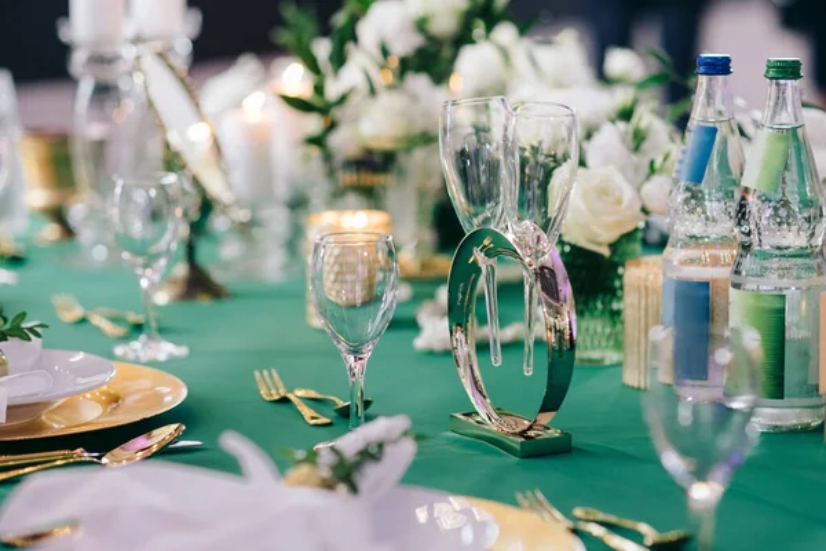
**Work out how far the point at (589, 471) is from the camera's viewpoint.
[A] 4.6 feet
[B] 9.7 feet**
[A]

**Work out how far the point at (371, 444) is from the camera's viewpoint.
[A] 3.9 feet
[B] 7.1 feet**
[A]

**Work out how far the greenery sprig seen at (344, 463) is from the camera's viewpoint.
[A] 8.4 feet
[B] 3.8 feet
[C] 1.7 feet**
[B]

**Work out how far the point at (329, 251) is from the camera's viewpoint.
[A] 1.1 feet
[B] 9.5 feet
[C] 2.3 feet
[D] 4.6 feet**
[D]

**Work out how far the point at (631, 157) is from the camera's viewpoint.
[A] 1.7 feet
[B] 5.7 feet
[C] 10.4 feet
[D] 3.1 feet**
[B]

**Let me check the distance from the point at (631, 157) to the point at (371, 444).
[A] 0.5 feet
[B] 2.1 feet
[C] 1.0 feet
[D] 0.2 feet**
[B]

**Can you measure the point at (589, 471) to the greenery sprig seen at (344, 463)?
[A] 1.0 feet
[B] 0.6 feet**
[A]

